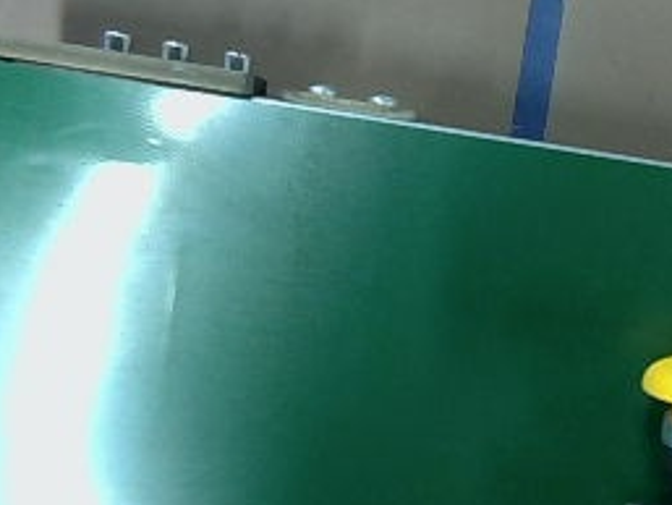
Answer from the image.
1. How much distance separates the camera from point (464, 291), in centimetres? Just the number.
29.2
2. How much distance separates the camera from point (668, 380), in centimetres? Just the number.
28.3
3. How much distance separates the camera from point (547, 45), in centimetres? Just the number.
35.0
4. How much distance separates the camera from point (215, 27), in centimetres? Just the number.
35.9
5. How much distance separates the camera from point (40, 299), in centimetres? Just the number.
30.1
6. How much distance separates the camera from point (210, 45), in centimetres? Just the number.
35.9
